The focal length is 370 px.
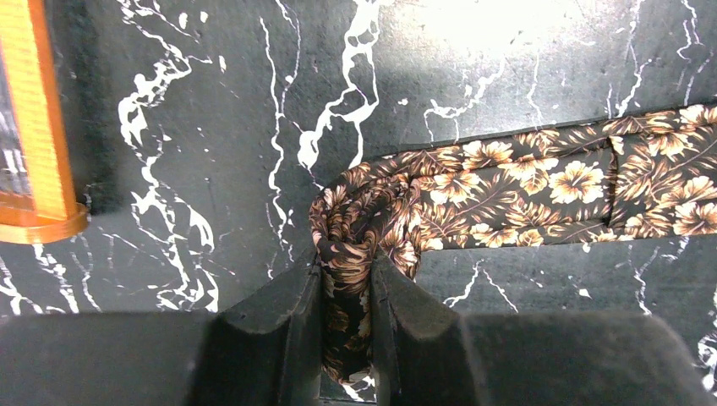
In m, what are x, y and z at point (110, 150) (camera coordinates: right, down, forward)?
(-0.147, -0.034, 0.221)

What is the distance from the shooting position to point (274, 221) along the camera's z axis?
0.729 ft

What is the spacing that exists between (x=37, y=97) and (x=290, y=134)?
132 mm

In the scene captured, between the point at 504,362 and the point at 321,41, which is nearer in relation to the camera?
the point at 504,362

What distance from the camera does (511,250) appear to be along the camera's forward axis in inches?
8.16

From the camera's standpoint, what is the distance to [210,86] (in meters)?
0.20

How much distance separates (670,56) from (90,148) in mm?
313

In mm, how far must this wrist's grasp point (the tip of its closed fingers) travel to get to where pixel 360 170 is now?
44

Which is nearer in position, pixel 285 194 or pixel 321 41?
pixel 321 41

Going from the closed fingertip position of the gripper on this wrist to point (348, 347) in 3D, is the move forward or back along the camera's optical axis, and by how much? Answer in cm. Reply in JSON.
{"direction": "back", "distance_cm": 3.7}

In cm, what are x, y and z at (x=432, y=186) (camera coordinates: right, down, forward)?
(4.1, -1.0, 18.7)

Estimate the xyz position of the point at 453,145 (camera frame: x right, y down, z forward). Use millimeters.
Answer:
(52, -32, 188)

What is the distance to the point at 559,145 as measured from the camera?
17.8cm

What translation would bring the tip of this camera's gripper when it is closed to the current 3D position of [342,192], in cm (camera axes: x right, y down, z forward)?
(-0.2, -2.4, 0.9)

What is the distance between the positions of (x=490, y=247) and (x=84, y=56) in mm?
254

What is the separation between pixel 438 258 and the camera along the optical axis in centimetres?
21.6

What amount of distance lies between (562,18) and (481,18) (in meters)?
0.04

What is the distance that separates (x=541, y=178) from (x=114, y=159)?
9.59 inches

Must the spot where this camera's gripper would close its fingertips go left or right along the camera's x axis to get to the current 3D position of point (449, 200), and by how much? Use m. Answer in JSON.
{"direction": "right", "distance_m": 0.053}

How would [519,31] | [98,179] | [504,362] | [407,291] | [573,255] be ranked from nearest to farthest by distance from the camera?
1. [504,362]
2. [407,291]
3. [519,31]
4. [573,255]
5. [98,179]

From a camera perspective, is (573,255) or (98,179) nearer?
(573,255)

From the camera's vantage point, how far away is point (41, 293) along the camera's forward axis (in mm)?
272

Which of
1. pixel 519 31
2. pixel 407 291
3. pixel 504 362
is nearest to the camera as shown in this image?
pixel 504 362

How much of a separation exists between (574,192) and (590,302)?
78 millimetres

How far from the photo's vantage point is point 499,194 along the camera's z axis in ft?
0.60

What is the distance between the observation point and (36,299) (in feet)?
0.90

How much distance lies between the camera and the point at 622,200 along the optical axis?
0.580 feet
